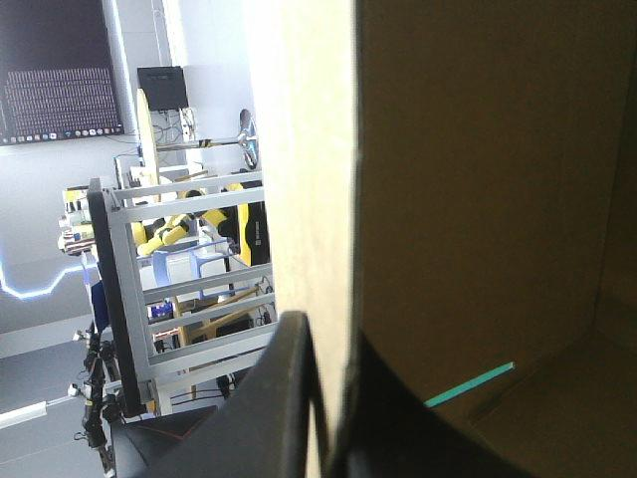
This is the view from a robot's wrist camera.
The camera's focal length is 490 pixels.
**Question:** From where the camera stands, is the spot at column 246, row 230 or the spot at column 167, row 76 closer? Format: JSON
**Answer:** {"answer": "spot at column 246, row 230"}

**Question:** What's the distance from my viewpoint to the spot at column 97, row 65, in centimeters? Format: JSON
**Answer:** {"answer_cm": 553}

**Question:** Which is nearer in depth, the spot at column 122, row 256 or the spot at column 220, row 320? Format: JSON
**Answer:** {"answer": "spot at column 122, row 256"}

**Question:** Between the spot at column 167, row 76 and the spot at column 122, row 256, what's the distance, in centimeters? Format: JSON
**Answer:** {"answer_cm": 416}

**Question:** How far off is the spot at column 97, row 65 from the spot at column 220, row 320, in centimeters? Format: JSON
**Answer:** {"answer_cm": 360}

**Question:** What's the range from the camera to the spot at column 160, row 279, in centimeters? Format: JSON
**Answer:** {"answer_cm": 477}

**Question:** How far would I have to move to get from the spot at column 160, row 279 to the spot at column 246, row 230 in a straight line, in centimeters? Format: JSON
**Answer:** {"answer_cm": 163}

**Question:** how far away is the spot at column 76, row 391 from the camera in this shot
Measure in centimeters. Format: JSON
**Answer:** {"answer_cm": 234}

